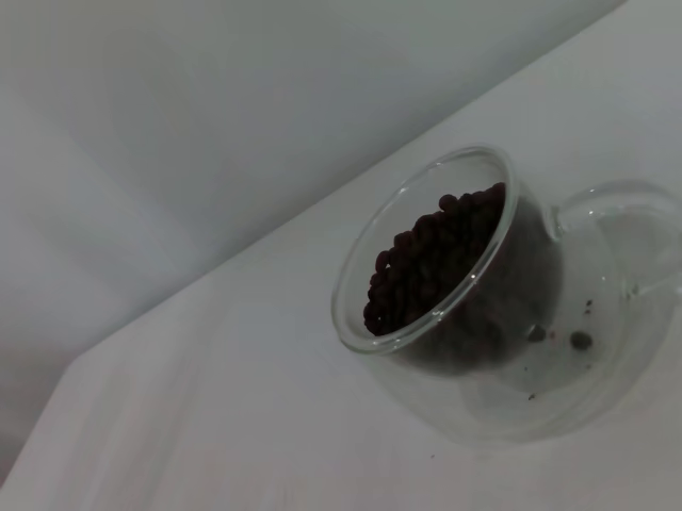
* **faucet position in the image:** Not found.
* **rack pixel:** Rack not found.
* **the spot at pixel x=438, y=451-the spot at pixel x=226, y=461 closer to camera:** The spot at pixel x=438, y=451.
